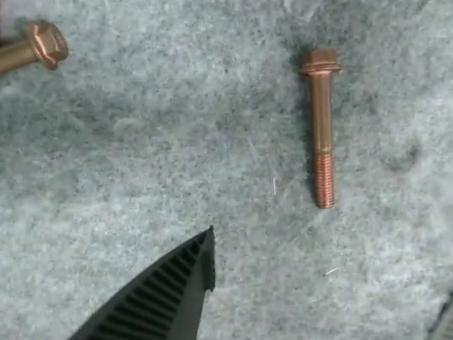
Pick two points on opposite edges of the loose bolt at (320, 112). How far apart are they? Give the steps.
Actual size ≈ 7.5 cm
Edges: (320, 49), (320, 207)
Size in the image = 207 - 49 = 158 px
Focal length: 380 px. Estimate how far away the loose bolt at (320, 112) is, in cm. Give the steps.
Depth = focal length * actual size / size in the image = 380 * 7.5 / 158 = 18.0 cm
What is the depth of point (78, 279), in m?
0.18
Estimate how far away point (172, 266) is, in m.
0.11
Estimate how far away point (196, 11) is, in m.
0.17
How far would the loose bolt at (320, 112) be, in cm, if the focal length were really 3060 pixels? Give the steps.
Depth = focal length * actual size / size in the image = 3060 * 7.5 / 158 = 145.3 cm
